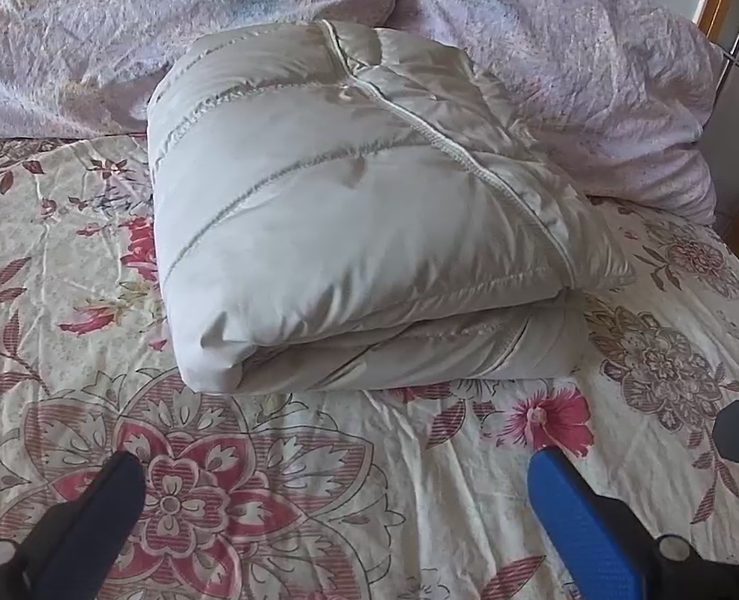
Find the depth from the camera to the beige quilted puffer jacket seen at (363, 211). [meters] Around 0.205 m
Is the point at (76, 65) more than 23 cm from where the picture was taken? Yes
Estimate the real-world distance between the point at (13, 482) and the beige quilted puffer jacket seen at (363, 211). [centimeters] Around 22.0 cm
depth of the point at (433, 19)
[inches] Around 17.5 in
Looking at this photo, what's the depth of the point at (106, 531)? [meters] Around 0.079 m
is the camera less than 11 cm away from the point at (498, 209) No
